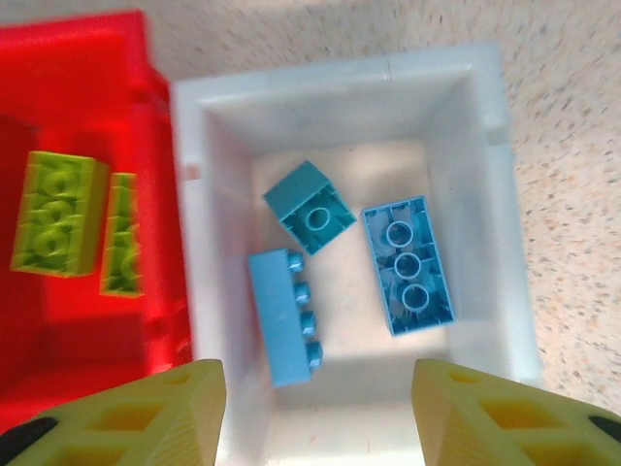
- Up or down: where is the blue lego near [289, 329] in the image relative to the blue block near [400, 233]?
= down
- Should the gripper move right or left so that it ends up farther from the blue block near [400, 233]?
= left
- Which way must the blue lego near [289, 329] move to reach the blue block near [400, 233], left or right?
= right
